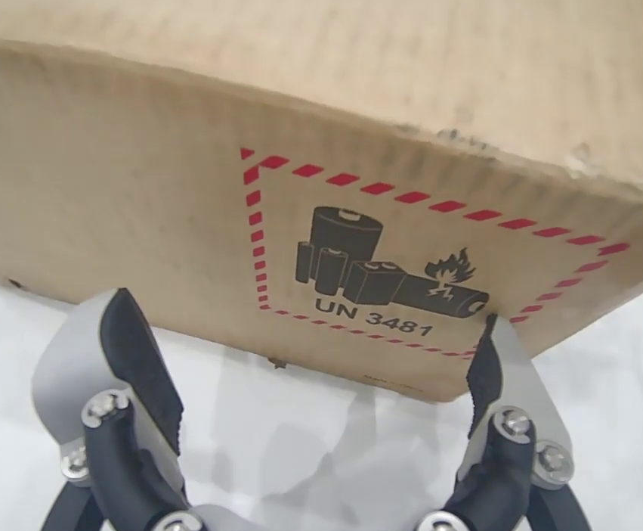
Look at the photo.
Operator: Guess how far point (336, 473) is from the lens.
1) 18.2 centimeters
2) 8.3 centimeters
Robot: 1
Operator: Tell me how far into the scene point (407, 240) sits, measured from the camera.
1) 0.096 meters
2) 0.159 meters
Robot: 1
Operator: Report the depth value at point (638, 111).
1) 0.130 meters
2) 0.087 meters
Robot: 2
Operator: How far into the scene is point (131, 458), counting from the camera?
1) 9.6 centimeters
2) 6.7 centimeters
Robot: 2
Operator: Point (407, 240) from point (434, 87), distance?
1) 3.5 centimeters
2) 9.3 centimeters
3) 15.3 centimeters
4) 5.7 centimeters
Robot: 1
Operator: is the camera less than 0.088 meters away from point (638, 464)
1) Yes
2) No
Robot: 2
